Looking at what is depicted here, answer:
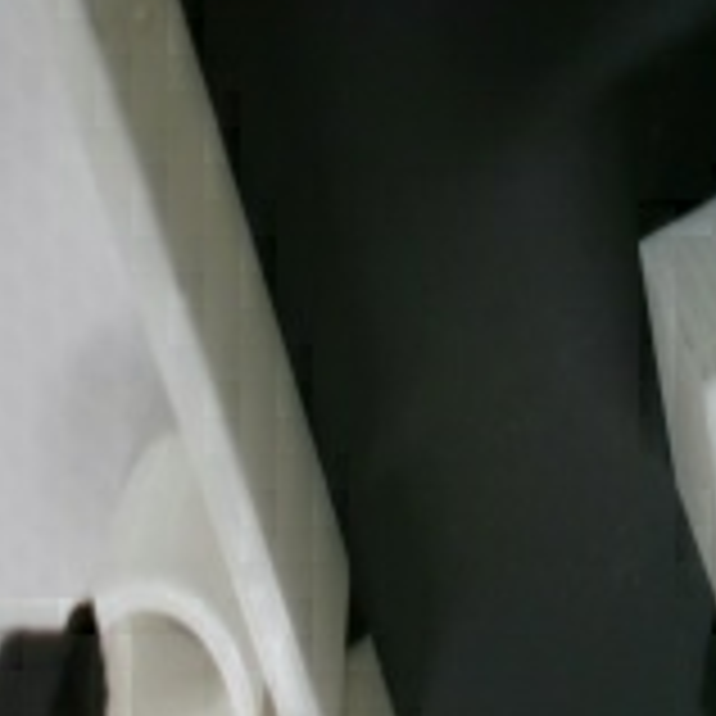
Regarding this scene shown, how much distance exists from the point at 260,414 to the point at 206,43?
3.7 centimetres

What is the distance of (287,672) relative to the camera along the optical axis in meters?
0.119

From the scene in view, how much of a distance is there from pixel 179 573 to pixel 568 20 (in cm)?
8.2

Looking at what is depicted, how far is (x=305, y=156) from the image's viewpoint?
12.5 centimetres

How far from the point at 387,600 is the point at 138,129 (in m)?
0.077

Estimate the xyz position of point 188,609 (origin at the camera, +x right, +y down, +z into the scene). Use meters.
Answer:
(-0.028, 0.023, 0.118)

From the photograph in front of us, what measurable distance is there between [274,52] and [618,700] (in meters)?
0.103

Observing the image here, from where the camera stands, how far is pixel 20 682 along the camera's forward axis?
2.89 inches

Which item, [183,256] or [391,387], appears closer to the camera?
[183,256]

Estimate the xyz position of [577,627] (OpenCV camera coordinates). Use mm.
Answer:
(45, 31, 149)

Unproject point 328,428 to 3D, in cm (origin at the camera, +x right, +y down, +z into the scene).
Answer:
(-0.6, 0.8, 13.9)

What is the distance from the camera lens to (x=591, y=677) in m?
0.152

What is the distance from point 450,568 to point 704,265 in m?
0.058

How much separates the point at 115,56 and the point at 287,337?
4.7cm

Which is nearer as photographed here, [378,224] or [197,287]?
[197,287]

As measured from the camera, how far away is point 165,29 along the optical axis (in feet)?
0.370

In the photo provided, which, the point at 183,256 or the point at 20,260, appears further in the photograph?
the point at 20,260

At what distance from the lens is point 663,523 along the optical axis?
0.141 meters

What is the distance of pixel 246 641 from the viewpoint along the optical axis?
0.394 feet

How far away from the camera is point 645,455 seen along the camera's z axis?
13.8 centimetres

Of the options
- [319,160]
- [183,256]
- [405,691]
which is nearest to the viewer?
[183,256]

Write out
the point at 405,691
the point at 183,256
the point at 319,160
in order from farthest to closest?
1. the point at 405,691
2. the point at 319,160
3. the point at 183,256

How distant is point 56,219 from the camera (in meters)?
0.129
